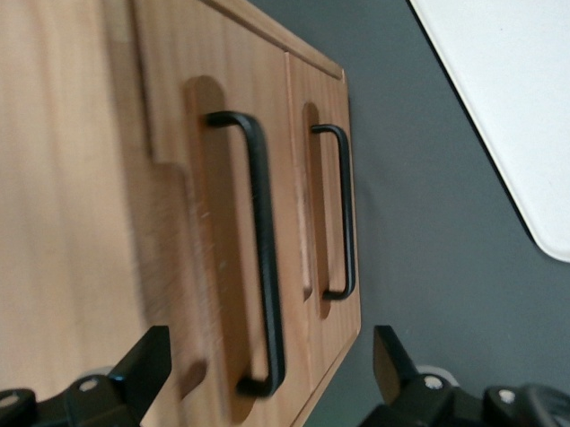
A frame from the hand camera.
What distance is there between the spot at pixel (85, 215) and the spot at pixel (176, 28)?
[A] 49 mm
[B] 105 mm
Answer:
B
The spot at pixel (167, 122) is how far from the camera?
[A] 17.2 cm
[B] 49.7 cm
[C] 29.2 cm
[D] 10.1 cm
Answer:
A
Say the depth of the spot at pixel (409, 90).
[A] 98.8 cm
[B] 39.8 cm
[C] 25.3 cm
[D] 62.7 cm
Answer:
B
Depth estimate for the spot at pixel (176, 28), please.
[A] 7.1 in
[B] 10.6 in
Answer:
A
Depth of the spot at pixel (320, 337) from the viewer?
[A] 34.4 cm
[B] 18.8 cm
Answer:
A
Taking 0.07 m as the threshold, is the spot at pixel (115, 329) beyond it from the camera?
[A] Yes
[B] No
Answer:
A
